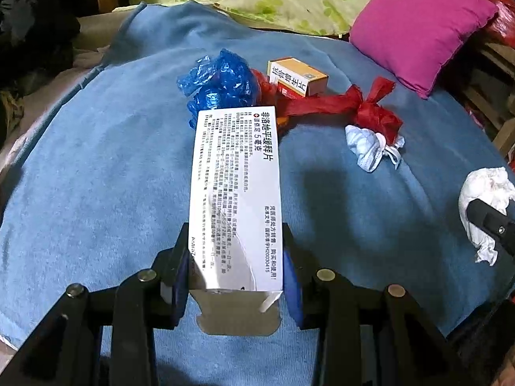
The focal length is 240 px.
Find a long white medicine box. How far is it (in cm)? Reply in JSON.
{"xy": [235, 189], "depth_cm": 11.3}
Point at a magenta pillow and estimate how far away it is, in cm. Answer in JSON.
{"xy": [419, 27], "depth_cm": 37.6}
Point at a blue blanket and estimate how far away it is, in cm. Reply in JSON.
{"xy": [94, 173], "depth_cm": 23.8}
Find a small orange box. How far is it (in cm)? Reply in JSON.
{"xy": [298, 76], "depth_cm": 30.5}
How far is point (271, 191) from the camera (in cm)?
11.1
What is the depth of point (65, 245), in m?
0.18
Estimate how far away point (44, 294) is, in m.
0.14
